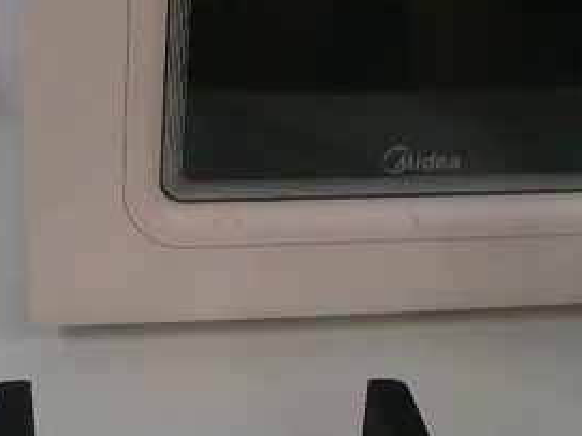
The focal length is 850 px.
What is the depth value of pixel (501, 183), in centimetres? It's 39.9 centimetres away.
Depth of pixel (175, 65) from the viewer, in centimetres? Around 32.2 centimetres.
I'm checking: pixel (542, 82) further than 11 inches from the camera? yes
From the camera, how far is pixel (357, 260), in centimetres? Estimated at 39.0 centimetres.
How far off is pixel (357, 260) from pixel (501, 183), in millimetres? About 73 millimetres apart.
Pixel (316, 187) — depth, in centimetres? Somewhere near 37.4 centimetres.
